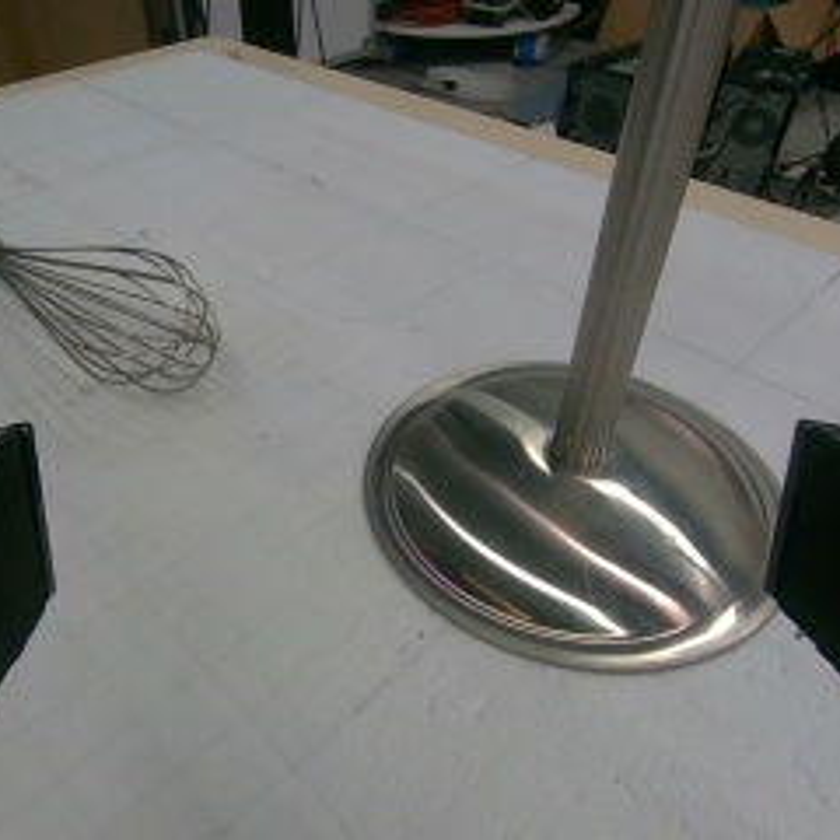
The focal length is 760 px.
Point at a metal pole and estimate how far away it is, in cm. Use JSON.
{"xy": [684, 54], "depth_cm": 17.7}
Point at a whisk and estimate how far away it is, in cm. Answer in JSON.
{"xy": [117, 302], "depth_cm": 38.0}
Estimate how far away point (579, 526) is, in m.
0.247
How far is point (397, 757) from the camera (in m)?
0.200
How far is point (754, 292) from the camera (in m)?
0.366
